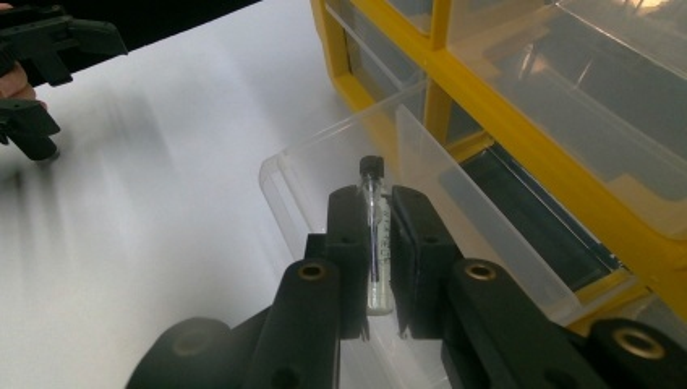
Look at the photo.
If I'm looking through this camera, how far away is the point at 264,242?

Roughly 25.8cm from the viewpoint.

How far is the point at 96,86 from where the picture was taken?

The point at 96,86 sits about 38.9cm away.

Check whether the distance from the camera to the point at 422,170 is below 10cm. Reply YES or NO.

NO

